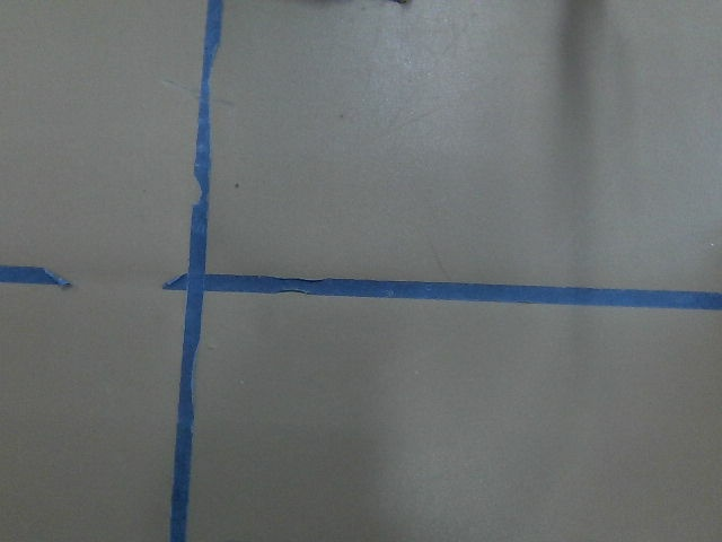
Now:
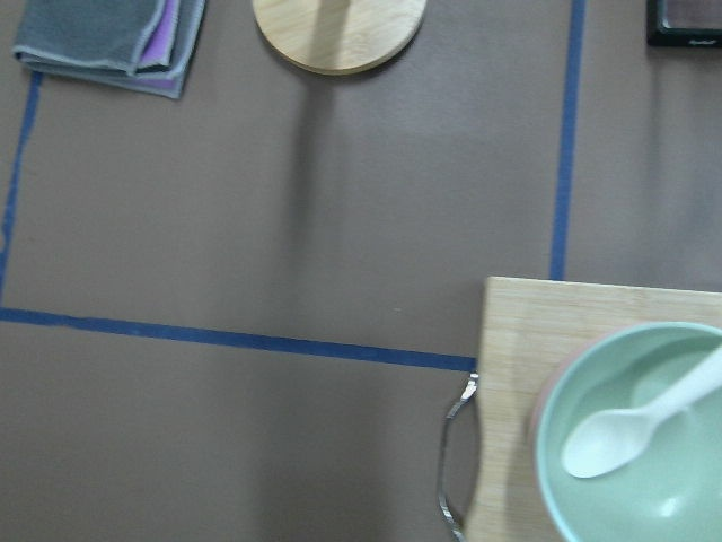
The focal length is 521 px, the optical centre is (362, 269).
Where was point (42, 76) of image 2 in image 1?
out of view
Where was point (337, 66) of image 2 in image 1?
out of view
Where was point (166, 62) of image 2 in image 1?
out of view
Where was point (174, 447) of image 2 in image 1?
[452, 430]
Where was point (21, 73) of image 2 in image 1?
out of view
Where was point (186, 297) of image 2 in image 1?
[447, 245]
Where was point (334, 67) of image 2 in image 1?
out of view
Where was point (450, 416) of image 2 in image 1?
out of view
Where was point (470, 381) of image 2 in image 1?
out of view
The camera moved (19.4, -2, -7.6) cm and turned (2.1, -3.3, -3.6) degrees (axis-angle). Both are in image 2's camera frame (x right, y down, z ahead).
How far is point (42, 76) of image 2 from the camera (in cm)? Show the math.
Same point in image 1: out of view, so can't triangulate
Estimated depth: about 40.4 cm
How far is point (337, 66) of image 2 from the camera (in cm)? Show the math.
Same point in image 1: out of view, so can't triangulate
Estimated depth: about 37.3 cm
